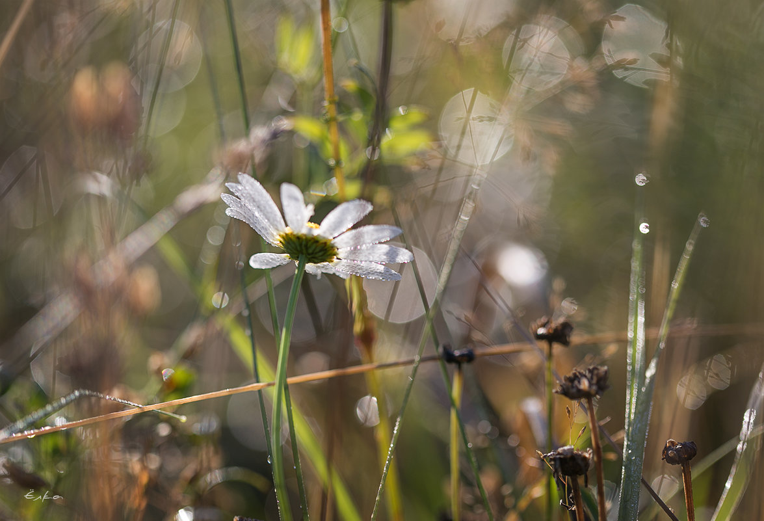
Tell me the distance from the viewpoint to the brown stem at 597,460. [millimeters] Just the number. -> 162
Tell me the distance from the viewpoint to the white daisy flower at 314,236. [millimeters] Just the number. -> 181
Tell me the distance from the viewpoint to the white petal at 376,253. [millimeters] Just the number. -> 174
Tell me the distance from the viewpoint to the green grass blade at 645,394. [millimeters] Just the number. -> 171
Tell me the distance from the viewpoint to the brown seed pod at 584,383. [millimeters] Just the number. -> 163
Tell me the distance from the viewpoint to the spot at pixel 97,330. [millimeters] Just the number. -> 197
